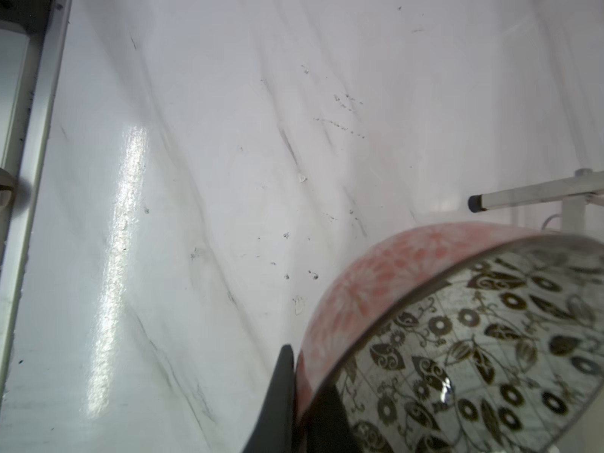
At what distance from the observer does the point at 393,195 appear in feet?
0.752

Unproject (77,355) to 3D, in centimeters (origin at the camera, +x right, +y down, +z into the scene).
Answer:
(-14.3, 7.7, 16.3)

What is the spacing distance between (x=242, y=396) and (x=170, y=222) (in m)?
0.129

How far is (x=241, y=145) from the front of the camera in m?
0.195

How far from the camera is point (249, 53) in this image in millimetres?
199

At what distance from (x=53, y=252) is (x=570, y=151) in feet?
1.635

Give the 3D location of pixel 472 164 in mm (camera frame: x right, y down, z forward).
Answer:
(171, -59, 255)

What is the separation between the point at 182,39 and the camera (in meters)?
0.185

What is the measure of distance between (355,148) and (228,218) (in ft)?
0.400

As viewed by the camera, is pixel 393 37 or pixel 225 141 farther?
pixel 393 37

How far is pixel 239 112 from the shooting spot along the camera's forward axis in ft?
0.639

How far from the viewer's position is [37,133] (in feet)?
0.529

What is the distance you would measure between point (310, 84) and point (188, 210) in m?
0.139

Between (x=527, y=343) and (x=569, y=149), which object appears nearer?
(x=527, y=343)

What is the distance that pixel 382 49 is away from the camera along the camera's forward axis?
0.762 feet

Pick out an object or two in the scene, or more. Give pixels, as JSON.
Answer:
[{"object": "red-patterned bowl", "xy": [398, 282]}]

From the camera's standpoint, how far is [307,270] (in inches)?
8.08
